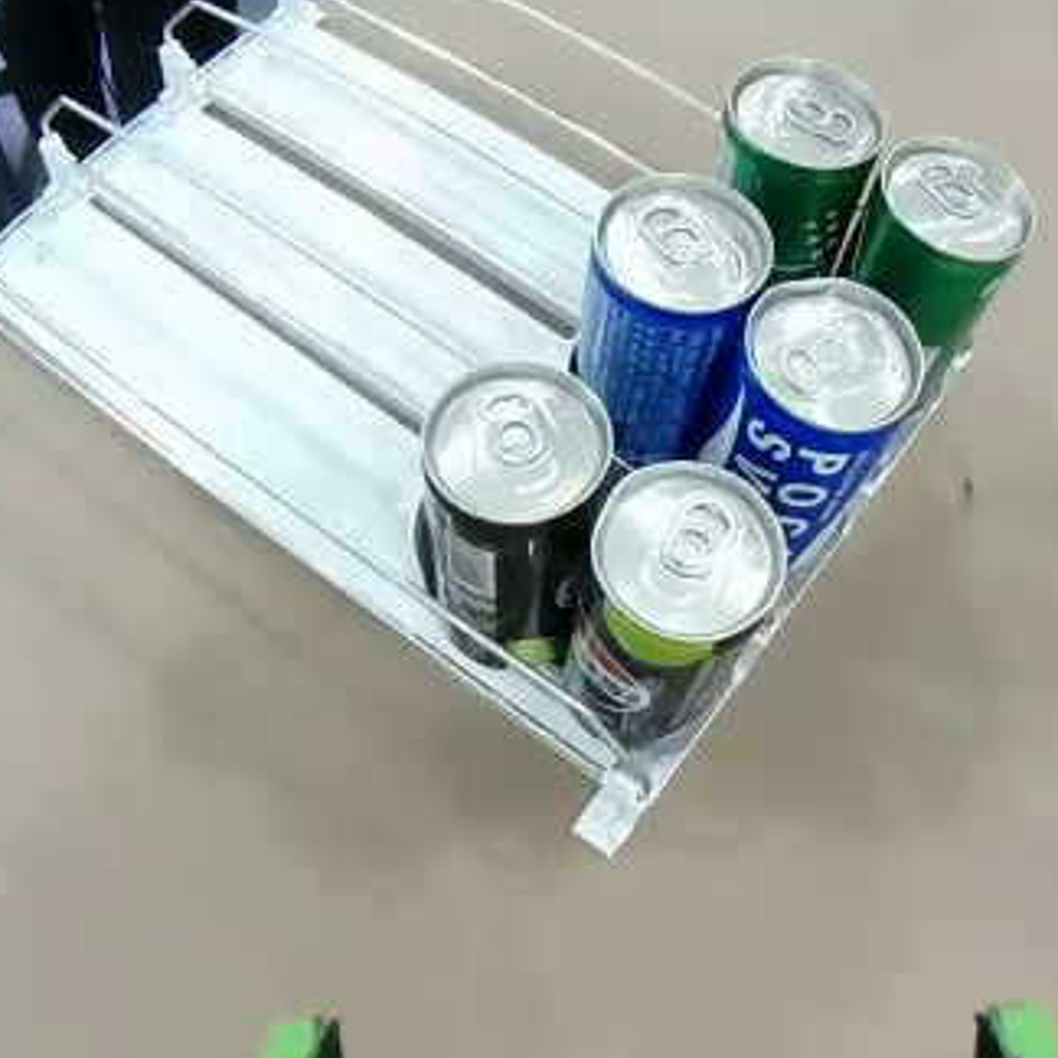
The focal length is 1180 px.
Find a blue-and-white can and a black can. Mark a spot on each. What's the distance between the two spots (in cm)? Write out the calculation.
Blue-and-white can: pixel (831, 357), depth ~ 31.5 cm
Black can: pixel (517, 439), depth ~ 31.2 cm
Gap in the image plane ~ 8.9 cm
Depth gap = 31.5 - 31.2 = 0.3 cm
Total distance = sqrt(gap in the image plane**2 + depth gap**2) = sqrt(8.9**2 + 0.3**2) = 8.9 cm
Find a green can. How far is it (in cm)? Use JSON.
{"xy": [801, 119], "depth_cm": 34.5}
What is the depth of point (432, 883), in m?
0.392
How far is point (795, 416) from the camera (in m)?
0.307
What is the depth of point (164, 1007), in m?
0.363
